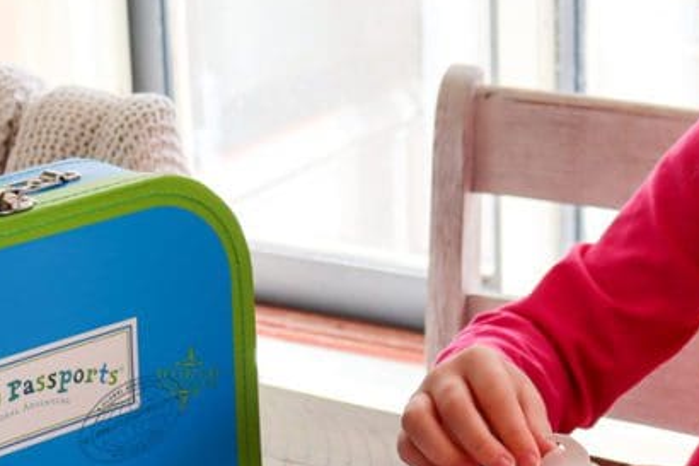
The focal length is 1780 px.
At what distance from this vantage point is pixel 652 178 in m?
1.21

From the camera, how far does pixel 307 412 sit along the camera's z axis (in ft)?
3.80

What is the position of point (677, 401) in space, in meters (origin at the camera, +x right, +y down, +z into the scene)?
(0.24, 0.12, 1.26)

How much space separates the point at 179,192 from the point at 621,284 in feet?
1.28

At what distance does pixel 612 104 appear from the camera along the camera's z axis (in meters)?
1.27

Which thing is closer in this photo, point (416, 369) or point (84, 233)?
point (84, 233)

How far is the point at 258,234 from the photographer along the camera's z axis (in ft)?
8.12

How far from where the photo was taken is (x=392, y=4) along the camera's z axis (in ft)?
7.29

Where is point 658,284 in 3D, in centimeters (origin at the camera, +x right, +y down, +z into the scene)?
(21, 3, 120)

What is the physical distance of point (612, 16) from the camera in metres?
2.04

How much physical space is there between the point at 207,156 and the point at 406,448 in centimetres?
153

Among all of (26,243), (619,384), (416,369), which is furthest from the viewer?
(416,369)

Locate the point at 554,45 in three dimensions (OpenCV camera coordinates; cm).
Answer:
(24, -22, 205)

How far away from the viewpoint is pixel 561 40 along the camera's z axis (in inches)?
80.7

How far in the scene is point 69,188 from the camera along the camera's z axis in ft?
2.95

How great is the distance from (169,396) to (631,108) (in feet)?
1.56

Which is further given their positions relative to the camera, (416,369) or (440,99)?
(416,369)

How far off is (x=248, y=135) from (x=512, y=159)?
1.15m

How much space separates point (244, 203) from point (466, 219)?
1151 millimetres

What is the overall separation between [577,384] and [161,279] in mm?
365

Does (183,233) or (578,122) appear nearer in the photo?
(183,233)

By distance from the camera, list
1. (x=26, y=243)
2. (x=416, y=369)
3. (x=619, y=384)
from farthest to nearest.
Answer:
(x=416, y=369) > (x=619, y=384) > (x=26, y=243)

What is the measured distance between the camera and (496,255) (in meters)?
2.17
